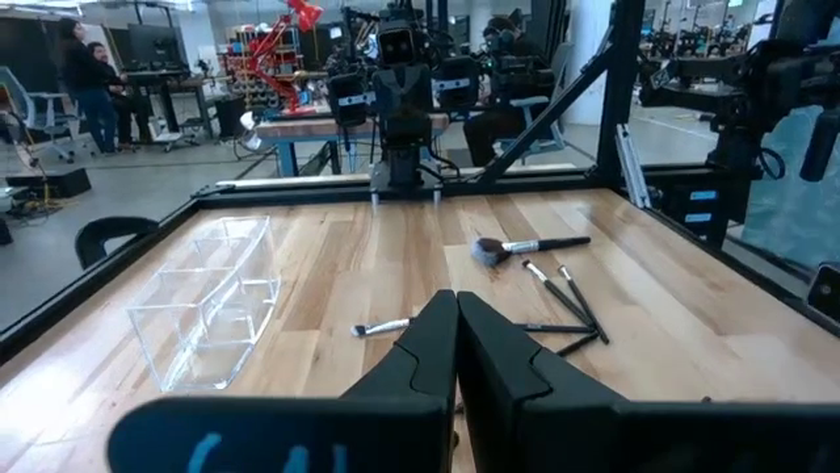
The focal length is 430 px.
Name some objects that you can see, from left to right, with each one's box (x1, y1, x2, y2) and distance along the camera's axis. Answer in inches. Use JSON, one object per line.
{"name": "office chair", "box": [0, 66, 79, 163], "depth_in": 150.9}
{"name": "office chair", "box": [75, 217, 159, 269], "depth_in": 22.2}
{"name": "clear acrylic organizer", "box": [126, 217, 280, 392], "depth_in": 16.9}
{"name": "black desk", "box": [126, 70, 189, 133], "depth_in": 168.3}
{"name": "computer monitor", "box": [129, 24, 182, 70], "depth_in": 170.0}
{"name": "black desk", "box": [180, 76, 227, 139], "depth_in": 177.8}
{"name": "makeup brush", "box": [471, 236, 591, 267], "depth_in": 20.0}

